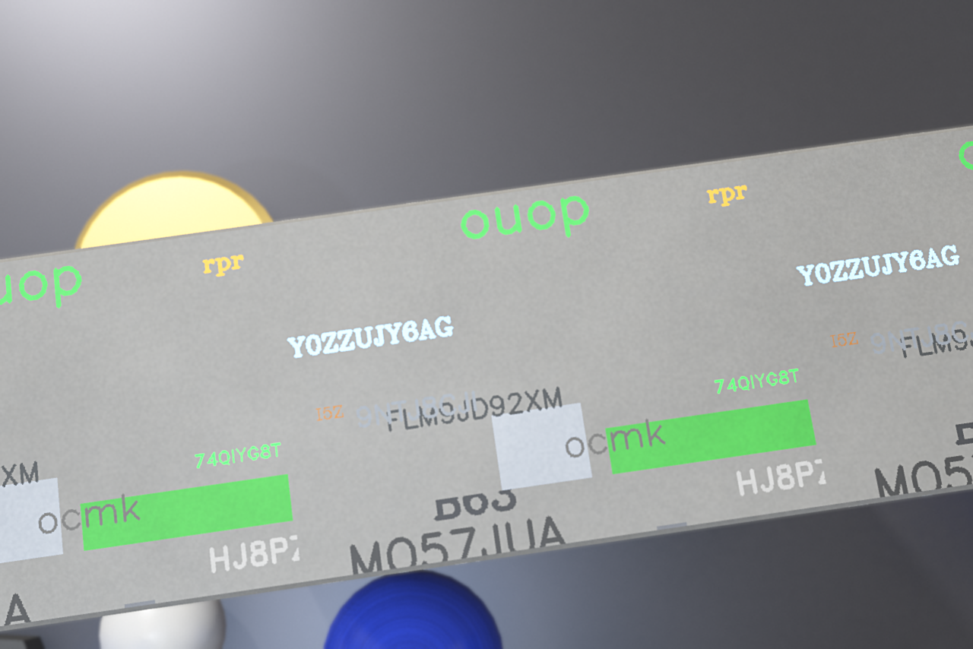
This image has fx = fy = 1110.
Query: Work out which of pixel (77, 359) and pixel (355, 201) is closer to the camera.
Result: pixel (77, 359)
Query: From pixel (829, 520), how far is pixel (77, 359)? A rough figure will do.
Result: about 349 mm
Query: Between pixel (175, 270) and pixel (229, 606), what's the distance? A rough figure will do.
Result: about 296 mm
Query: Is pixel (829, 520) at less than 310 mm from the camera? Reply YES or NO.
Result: NO
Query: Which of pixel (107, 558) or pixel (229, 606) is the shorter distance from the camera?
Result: pixel (107, 558)
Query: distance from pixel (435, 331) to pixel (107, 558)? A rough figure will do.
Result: about 61 mm
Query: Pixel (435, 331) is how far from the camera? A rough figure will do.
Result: about 177 mm
